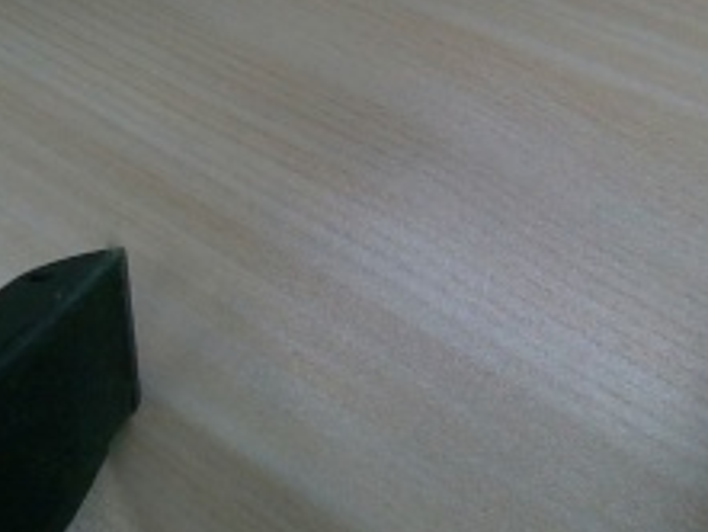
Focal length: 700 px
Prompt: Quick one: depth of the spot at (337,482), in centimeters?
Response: About 9.8 cm.

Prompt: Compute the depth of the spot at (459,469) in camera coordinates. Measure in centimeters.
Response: About 9.7 cm.

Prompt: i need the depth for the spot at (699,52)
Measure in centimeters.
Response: About 12.1 cm.

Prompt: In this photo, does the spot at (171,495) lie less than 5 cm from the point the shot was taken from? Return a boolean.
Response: False

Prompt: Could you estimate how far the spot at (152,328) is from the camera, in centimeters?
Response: About 10.8 cm.

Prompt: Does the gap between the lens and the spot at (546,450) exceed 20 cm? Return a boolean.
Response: False

